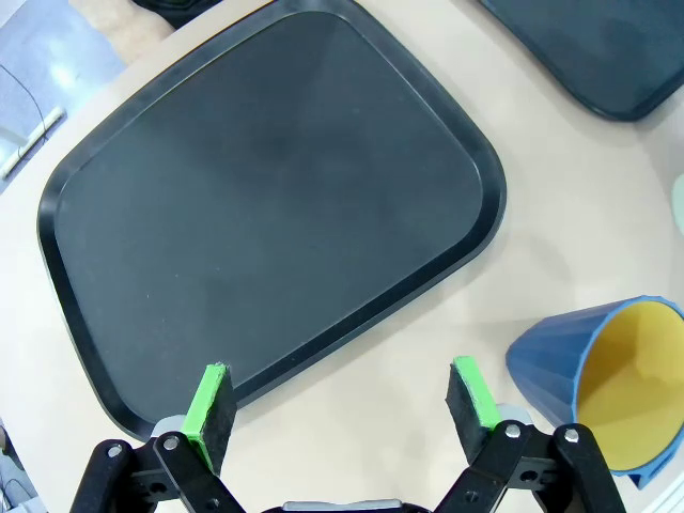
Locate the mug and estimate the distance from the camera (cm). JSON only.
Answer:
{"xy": [608, 394], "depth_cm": 17.7}

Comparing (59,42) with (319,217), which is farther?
(59,42)

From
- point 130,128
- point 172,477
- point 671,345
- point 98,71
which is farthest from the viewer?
point 98,71

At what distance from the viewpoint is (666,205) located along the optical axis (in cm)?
23.5

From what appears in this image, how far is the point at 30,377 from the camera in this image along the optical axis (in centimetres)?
27.3

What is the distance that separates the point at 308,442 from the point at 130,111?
30.4 centimetres

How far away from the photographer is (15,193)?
0.301 m

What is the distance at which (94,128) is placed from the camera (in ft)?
0.924

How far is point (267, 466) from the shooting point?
24.4 centimetres

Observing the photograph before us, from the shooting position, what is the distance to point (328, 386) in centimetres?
24.7

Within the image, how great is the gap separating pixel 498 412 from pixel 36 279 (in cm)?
38.0

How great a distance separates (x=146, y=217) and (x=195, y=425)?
22.2cm

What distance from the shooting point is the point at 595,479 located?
0.067 m

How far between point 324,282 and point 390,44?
187mm

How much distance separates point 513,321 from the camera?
240mm

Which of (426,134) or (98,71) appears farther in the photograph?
(98,71)

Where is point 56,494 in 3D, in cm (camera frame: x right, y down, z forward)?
(-28.3, 22.9, 25.5)

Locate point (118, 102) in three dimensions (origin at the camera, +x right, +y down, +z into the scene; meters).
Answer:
(-0.208, -0.150, 0.297)
